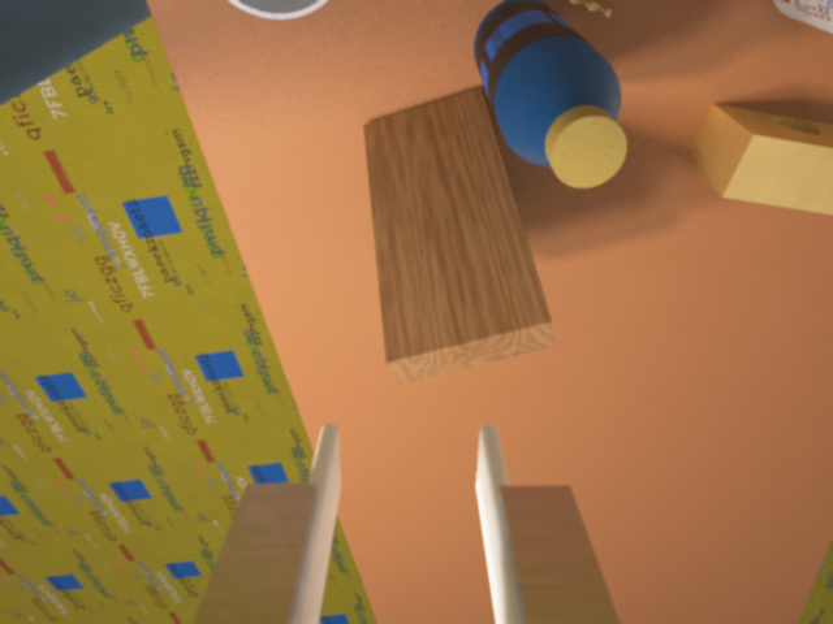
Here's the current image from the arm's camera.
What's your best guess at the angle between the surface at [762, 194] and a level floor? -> 0°
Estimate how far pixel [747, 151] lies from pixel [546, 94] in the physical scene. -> 0.183 m
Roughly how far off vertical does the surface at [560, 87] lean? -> 23°
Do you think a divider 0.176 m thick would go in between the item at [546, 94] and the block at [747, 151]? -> no
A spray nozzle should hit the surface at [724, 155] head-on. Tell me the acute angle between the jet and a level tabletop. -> 0°
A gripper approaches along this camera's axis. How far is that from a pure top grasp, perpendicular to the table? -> 36°
